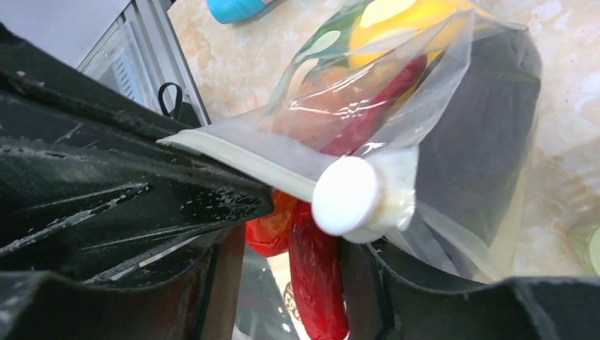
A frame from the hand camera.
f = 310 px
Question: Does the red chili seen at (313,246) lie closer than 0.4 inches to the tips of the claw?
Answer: No

